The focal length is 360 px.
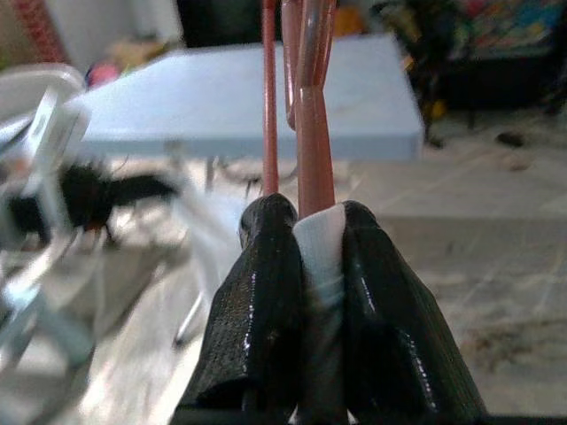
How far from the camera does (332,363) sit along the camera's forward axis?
2.54 inches

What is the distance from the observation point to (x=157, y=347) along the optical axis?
109.5 centimetres

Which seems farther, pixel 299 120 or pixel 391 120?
pixel 391 120

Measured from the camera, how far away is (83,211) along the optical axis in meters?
0.303

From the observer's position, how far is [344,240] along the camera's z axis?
7.3cm

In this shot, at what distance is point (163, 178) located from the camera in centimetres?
35.3

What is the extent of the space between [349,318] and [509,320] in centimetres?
118.8

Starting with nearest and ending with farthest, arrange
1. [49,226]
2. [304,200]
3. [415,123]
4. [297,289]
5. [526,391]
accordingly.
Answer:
[297,289], [304,200], [49,226], [415,123], [526,391]

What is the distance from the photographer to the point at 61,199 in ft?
0.951

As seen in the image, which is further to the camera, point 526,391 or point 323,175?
point 526,391

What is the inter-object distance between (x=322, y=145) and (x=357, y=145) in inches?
16.92

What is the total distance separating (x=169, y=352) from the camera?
107.4 cm

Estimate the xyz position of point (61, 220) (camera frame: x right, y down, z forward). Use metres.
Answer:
(-0.181, 0.011, 0.294)

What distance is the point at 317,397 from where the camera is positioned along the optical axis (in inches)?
2.49

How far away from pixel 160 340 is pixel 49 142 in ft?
3.217

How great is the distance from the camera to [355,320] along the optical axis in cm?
6.1

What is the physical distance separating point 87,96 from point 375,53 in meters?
0.695

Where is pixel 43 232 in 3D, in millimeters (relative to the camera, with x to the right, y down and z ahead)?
(-199, 21, 299)

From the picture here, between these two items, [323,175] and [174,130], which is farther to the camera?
[174,130]

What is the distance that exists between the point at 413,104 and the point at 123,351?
3.468 feet

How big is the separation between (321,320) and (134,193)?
1.019 feet

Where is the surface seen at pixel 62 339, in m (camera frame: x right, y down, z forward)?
(-0.635, 0.380, 1.034)

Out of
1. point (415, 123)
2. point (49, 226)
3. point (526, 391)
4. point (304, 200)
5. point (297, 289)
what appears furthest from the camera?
point (526, 391)
